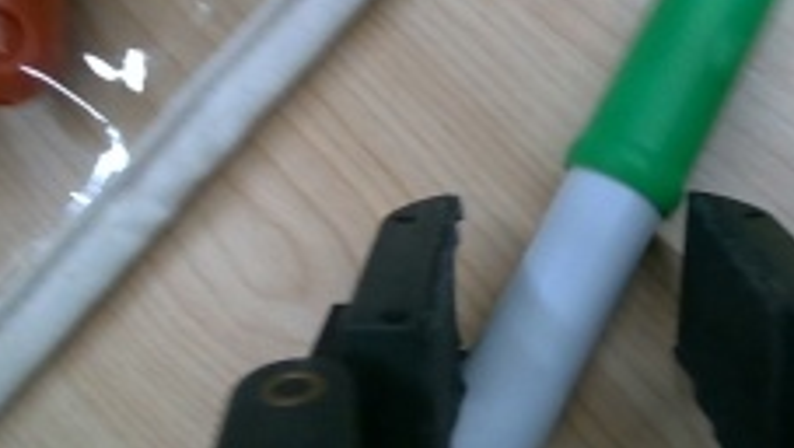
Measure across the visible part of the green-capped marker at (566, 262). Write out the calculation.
Real size: about 1.3 cm
Endpoints: (534, 246), (618, 289)
Apparent size = sqrt((618 - 534)^2 + (289 - 246)^2) = 94 px
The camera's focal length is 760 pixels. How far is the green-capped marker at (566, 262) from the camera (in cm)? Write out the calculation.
Depth = focal length * real size / apparent size = 760 * 1.3 / 94 = 10.5 cm
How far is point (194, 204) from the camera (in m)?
0.118
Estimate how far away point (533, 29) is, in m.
0.122
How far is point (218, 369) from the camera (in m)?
0.114
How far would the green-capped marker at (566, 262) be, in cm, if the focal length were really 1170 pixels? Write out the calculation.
Depth = focal length * real size / apparent size = 1170 * 1.3 / 94 = 16.2 cm
